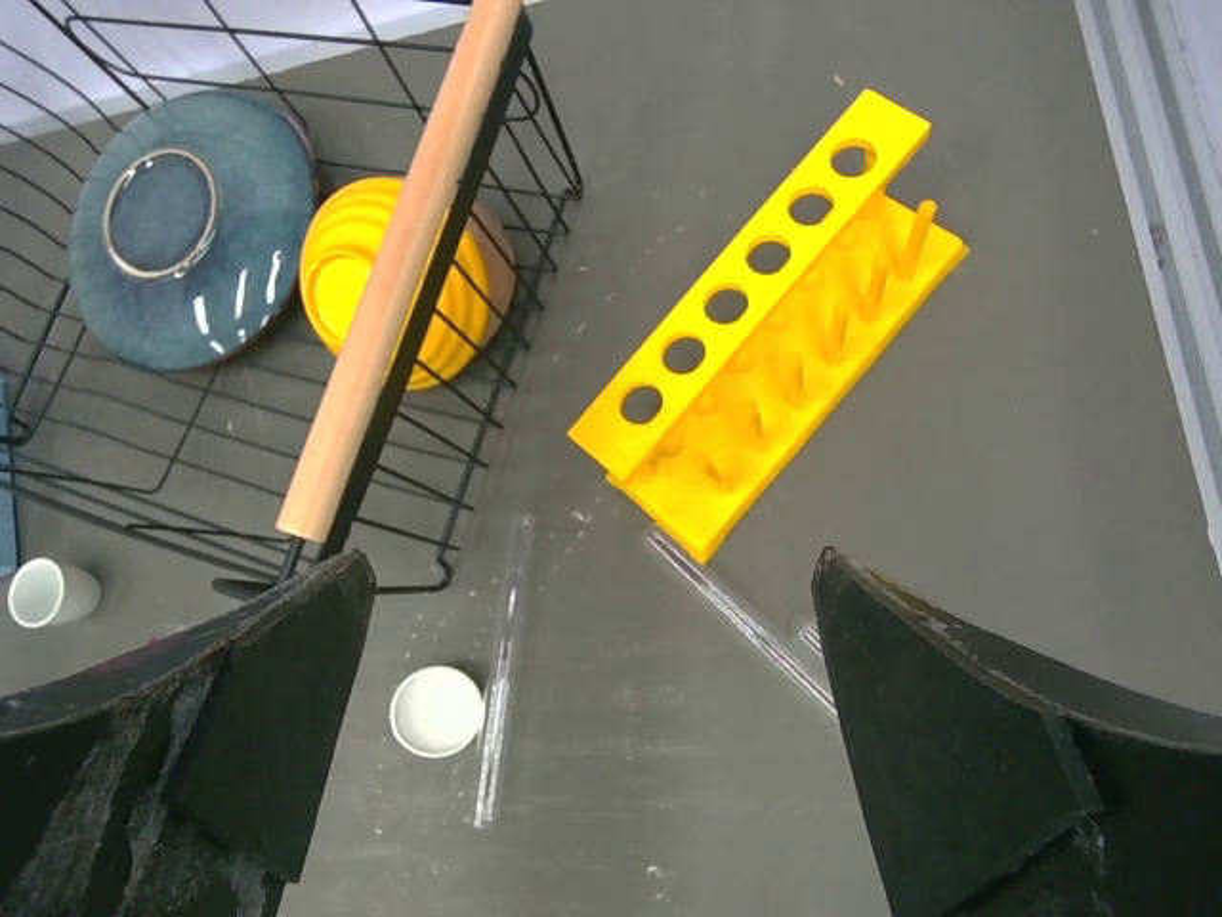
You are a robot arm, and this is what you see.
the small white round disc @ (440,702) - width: 0.053 m.
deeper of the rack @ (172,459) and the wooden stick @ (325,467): The rack.
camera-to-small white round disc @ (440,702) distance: 0.433 m.
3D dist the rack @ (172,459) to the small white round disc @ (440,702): 0.277 m.
